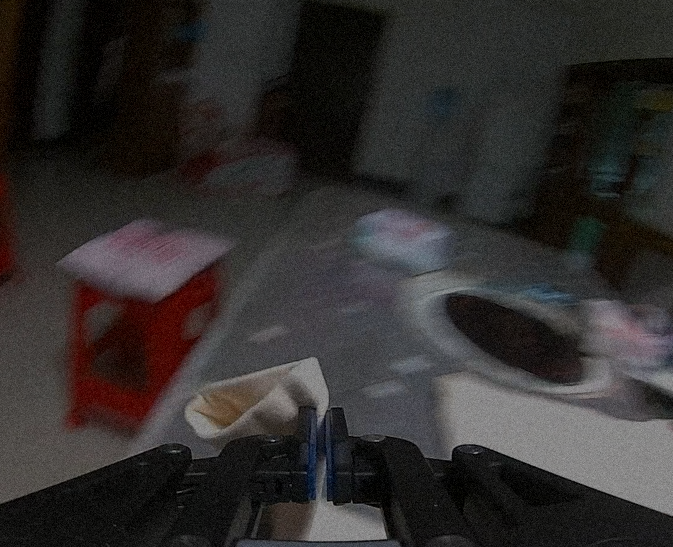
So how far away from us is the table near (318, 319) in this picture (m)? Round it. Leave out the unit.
0.5
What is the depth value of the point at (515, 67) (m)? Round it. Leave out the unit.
4.4
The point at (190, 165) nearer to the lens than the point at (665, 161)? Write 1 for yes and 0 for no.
0
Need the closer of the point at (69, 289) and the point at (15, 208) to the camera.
point at (69, 289)
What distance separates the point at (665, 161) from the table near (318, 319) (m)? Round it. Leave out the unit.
3.3
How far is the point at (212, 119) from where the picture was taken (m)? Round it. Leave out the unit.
4.0
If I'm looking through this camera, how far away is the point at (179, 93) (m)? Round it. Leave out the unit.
3.7
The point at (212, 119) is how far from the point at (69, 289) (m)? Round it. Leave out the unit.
2.8
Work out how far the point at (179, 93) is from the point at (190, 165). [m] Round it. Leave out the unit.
0.7
